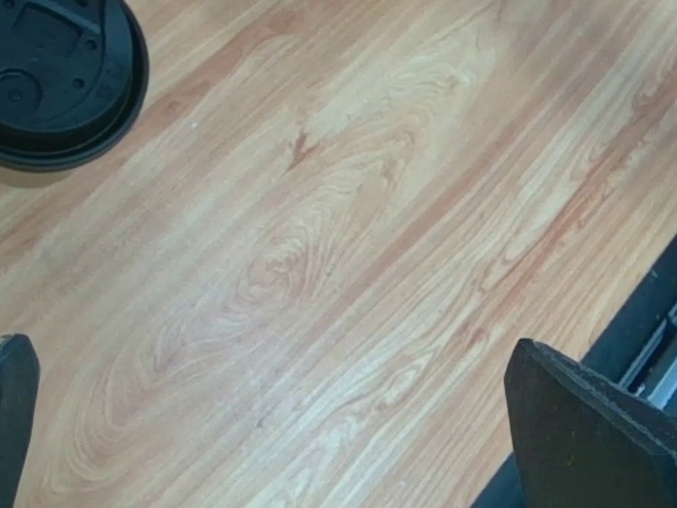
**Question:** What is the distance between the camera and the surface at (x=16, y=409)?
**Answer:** The surface at (x=16, y=409) sits about 0.135 m away.

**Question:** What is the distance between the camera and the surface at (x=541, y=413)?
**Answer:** The surface at (x=541, y=413) sits about 0.132 m away.

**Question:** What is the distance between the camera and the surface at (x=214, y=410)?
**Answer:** The surface at (x=214, y=410) sits about 0.423 m away.

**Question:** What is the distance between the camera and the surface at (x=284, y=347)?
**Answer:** The surface at (x=284, y=347) sits about 0.445 m away.

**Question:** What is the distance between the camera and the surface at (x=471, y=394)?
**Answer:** The surface at (x=471, y=394) sits about 0.484 m away.

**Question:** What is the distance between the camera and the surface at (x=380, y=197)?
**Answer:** The surface at (x=380, y=197) sits about 0.484 m away.

